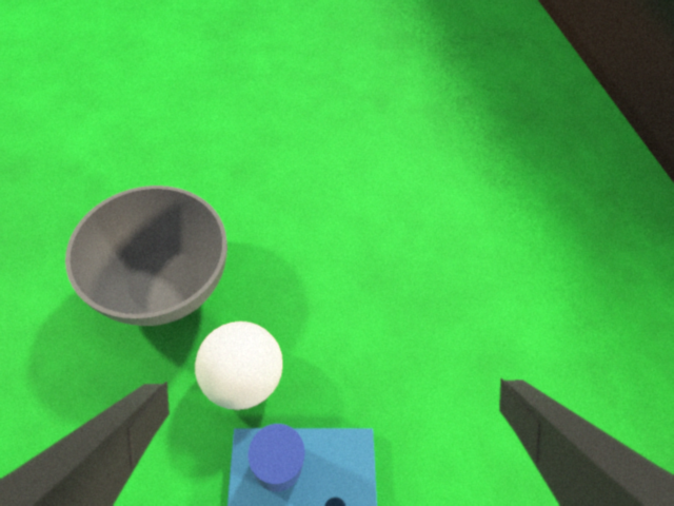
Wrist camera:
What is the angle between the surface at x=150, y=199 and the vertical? approximately 10°
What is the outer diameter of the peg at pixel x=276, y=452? approximately 3.2 cm
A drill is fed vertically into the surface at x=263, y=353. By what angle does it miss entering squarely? approximately 38°
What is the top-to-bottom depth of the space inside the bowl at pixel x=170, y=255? approximately 4.9 cm
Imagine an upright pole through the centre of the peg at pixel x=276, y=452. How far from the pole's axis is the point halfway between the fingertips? approximately 2.1 cm
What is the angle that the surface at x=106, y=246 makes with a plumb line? approximately 28°
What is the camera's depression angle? approximately 59°
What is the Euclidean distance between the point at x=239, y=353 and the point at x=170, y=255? approximately 12.6 cm
